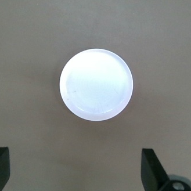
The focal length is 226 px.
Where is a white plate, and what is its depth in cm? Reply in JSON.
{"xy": [96, 84], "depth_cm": 57.6}
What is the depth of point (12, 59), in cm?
58.1
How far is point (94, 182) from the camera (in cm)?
61.7
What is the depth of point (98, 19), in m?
0.566
